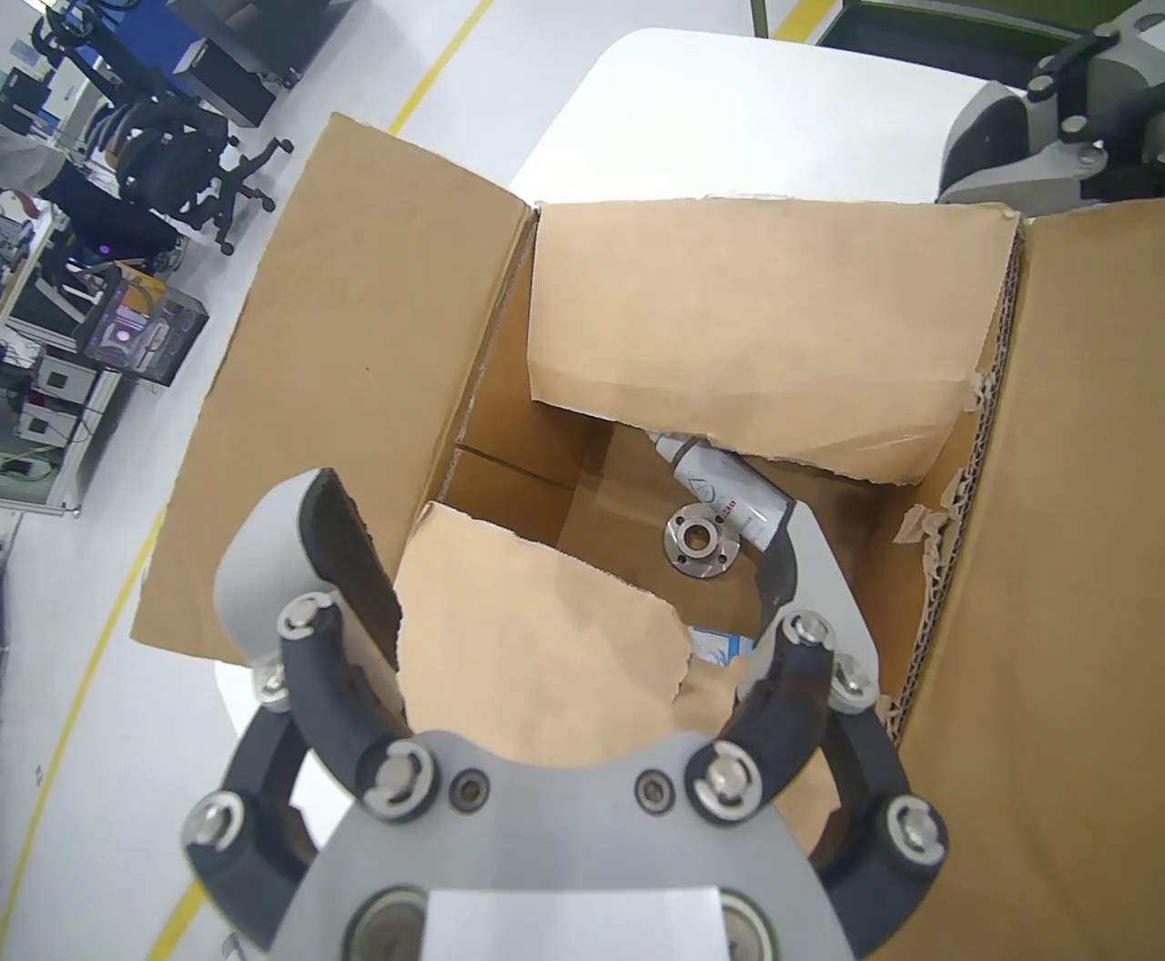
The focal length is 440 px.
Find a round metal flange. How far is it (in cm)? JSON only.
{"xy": [702, 545], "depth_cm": 32.6}
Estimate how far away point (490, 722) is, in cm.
20.2
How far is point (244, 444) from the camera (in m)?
0.235
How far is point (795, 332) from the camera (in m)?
0.194
